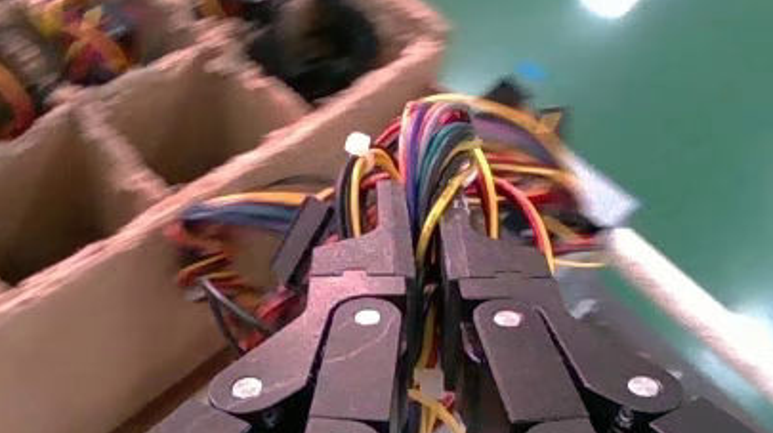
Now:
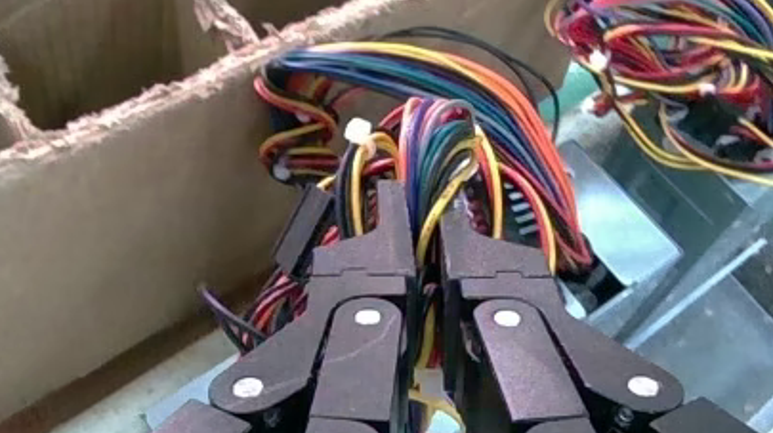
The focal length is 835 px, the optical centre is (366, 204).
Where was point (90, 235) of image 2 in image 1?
[46, 366]
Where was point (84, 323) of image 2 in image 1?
out of view
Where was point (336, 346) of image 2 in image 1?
on the gripper
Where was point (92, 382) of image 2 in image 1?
out of view
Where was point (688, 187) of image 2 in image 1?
hidden
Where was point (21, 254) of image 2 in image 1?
out of view
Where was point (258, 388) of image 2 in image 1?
on the gripper
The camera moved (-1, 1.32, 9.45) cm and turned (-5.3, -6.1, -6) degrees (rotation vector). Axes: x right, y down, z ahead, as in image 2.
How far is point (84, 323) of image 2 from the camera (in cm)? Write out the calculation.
In image 1: out of view, so can't triangulate
Depth by eye ≈ 33.5 cm
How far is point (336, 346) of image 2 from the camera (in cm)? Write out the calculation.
In image 1: it moves with the camera, so can't triangulate
Depth by eye ≈ 10.8 cm
